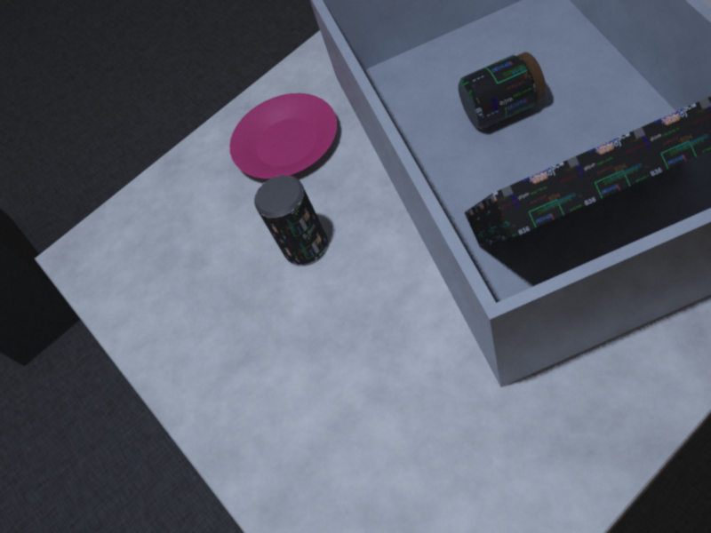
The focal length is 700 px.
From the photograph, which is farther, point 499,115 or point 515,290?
point 499,115

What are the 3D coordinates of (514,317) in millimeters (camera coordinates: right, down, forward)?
(154, 50, 677)

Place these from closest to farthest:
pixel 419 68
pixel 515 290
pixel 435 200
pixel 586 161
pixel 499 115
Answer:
1. pixel 586 161
2. pixel 435 200
3. pixel 515 290
4. pixel 499 115
5. pixel 419 68

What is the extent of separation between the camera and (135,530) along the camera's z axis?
1.657 m

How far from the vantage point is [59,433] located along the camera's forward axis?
1852 mm

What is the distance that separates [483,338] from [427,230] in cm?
15.5

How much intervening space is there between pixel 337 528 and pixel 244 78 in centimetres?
196.3

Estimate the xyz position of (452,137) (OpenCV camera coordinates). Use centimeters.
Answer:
(14.2, -18.9, 101.5)

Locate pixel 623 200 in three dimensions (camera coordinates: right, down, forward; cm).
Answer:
(34.3, -8.5, 89.2)

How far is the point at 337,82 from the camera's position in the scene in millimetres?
1140

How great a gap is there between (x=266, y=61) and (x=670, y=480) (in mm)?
1829

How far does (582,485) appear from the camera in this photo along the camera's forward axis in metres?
0.726

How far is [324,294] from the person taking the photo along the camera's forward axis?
36.48 inches

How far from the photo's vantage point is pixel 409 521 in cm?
74.7

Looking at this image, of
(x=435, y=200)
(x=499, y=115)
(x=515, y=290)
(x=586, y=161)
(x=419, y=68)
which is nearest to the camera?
(x=586, y=161)

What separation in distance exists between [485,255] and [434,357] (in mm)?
154

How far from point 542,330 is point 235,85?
1947 millimetres

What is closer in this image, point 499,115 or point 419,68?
point 499,115

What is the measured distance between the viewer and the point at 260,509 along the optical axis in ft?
2.601

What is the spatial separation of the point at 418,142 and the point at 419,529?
54.4 cm

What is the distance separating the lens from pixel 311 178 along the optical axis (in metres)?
1.042

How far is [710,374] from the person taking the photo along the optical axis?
754 millimetres
